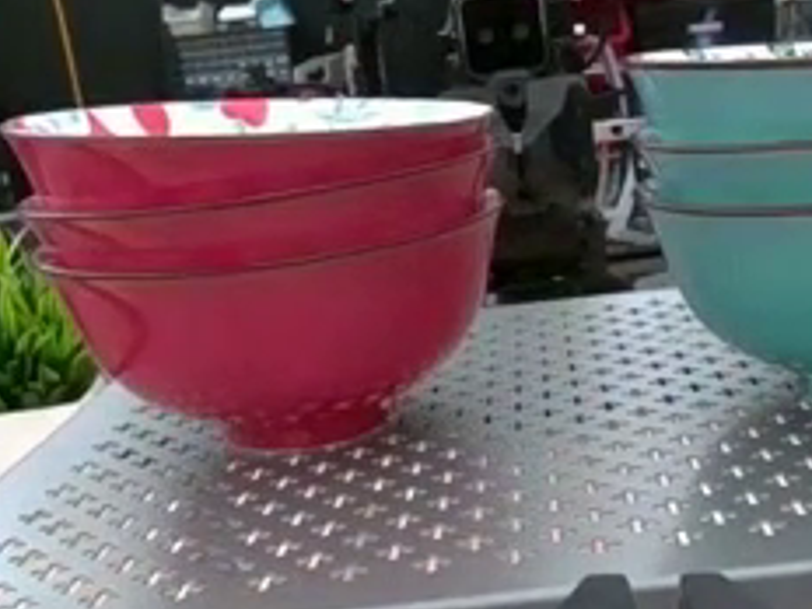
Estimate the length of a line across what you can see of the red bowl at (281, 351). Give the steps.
Real size ≈ 9.0 cm
Edge pixels: (99, 363), (474, 313)
Size in the image = √((474 - 99)² + (363 - 313)²) = 378 px
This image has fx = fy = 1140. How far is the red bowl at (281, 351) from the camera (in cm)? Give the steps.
Depth = focal length × real size / size in the image = 1140 × 9.0 / 378 = 27.1 cm
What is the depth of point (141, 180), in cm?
23.2
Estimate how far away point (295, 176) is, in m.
0.234
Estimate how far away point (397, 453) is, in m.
0.281
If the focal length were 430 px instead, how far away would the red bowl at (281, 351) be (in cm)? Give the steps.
Depth = focal length × real size / size in the image = 430 × 9.0 / 378 = 10.2 cm
